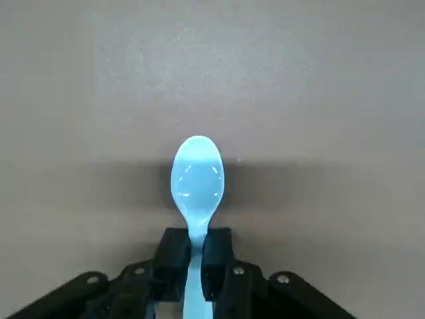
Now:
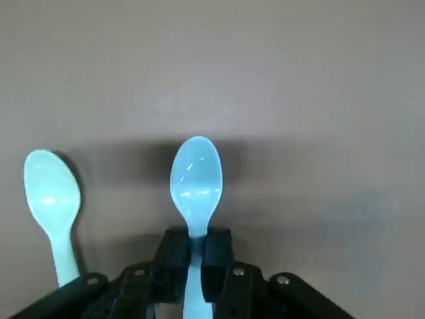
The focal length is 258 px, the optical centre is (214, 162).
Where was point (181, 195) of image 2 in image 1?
moved
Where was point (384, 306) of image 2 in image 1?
out of view
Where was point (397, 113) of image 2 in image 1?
out of view
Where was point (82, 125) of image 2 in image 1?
out of view
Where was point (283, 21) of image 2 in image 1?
out of view
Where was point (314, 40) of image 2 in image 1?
out of view
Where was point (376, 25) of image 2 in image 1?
out of view
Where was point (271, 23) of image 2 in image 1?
out of view
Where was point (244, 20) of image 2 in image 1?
out of view
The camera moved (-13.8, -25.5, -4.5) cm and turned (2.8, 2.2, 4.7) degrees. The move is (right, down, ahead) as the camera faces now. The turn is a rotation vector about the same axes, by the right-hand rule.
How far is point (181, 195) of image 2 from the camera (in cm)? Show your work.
Same point in image 1: it moved, so can't triangulate
Estimated depth ≈ 15.1 cm
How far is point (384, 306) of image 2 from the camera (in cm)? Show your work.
Same point in image 1: out of view, so can't triangulate
Estimated depth ≈ 18.2 cm
